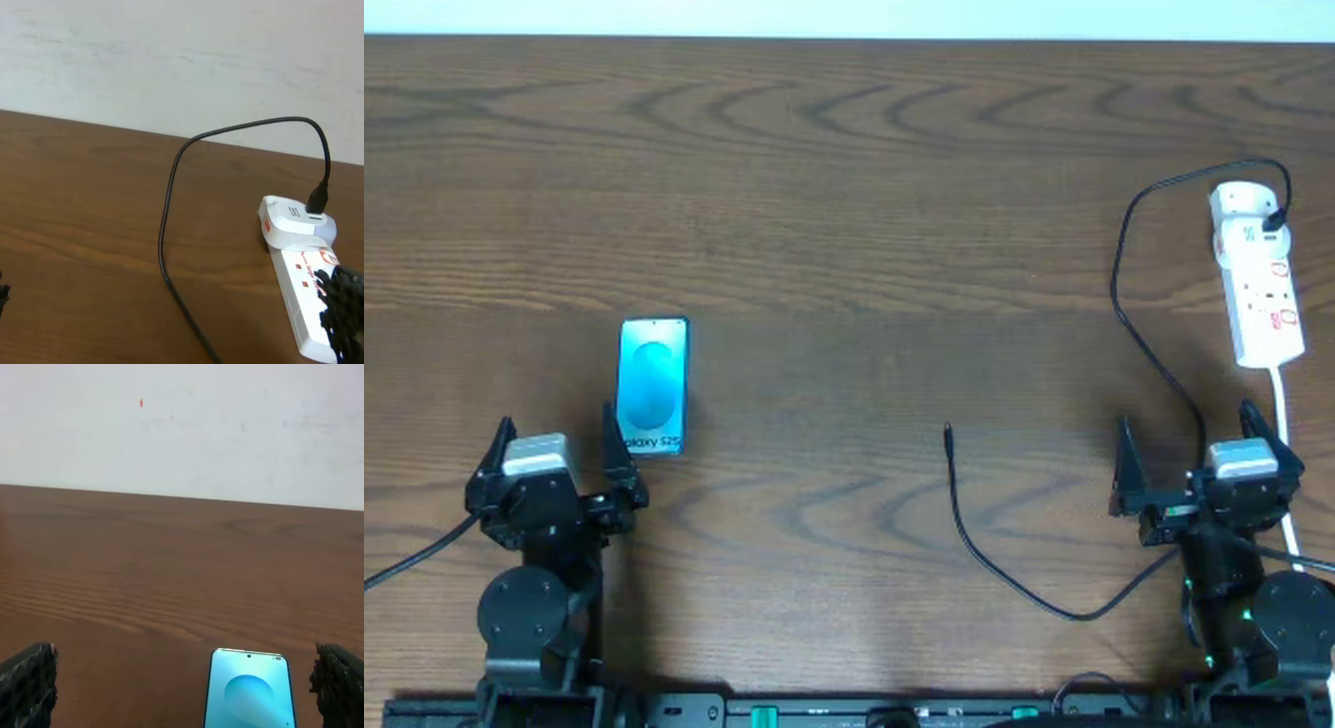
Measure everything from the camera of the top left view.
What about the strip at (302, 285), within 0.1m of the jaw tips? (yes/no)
no
